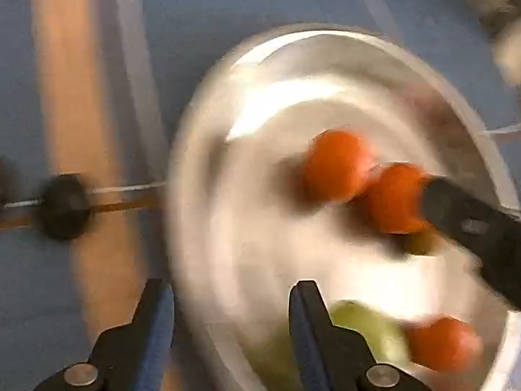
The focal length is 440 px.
Operator: Splitting the photo down the middle, which half would be safe to throw away if the small dark fruit at (65,202) is needed, left or right?
Robot: right
Operator: Which side of the small dark fruit at (65,202) would I tap, left or right as seen in the image, to move it farther from the orange at (336,166)?
Robot: right
